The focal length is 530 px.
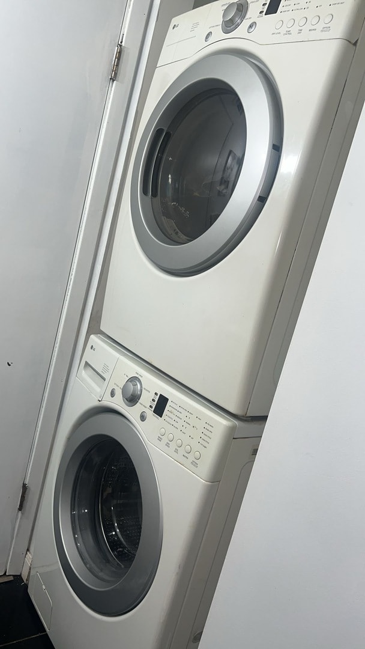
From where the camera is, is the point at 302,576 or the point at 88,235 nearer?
the point at 302,576

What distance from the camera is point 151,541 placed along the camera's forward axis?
3.65ft

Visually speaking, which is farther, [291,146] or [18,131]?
[18,131]

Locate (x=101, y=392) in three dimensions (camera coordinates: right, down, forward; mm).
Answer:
(-207, 174, 1342)

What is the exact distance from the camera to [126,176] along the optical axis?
149 cm

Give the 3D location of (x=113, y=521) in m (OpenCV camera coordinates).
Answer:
(-0.18, 0.51, 1.37)

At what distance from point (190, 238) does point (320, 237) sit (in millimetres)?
320

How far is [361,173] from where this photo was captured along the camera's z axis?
700 mm

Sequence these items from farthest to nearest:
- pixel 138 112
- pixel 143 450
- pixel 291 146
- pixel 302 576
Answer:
pixel 138 112, pixel 143 450, pixel 291 146, pixel 302 576

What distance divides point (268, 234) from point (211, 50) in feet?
1.69

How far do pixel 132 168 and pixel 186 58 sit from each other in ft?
0.97

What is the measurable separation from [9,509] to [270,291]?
1125 millimetres

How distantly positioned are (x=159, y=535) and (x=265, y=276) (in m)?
0.58

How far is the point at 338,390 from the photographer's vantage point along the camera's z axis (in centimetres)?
68

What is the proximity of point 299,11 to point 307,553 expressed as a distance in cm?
99

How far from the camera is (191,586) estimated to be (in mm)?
1069

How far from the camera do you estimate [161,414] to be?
1.17 meters

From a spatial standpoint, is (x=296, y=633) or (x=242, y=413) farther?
(x=242, y=413)

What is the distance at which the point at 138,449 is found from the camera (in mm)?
1184

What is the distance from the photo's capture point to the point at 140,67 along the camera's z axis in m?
1.48

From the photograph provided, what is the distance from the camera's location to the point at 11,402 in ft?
5.07

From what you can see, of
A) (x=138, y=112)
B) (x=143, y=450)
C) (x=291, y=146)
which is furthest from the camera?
(x=138, y=112)

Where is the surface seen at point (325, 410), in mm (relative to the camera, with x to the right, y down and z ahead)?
(189, 114, 696)
